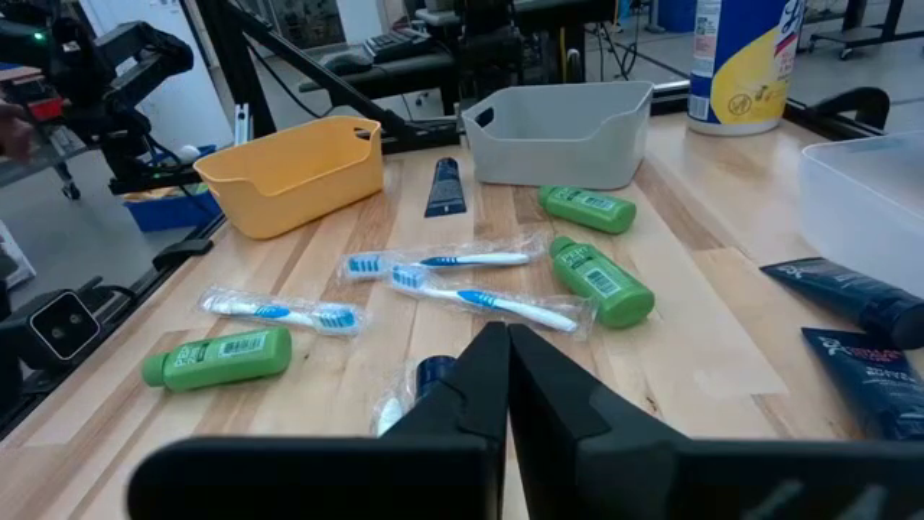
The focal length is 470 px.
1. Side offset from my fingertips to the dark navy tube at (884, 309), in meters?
Probably 0.225 meters right.
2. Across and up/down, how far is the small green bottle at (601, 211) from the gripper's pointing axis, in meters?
Move the gripper 0.110 meters right and 0.048 meters down.
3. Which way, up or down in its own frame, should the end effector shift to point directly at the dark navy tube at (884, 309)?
For pointing at the dark navy tube at (884, 309), the required vertical shift in the gripper's frame is down.
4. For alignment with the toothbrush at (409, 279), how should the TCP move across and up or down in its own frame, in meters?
The sideways and vertical offset from the gripper's axis to the toothbrush at (409, 279) is 0.057 meters left and 0.095 meters down.
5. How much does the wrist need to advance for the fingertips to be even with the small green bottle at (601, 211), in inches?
About 12.1 inches.
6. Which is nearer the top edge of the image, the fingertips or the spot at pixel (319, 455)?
The fingertips are nearer the top of the image than the spot at pixel (319, 455).
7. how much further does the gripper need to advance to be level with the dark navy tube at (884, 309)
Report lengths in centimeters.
Around 13.9 centimeters to go.
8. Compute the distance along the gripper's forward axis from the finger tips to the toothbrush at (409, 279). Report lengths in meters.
Around 0.264 meters to go.
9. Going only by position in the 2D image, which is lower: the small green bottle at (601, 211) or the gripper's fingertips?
The gripper's fingertips are lower in the 2D image.
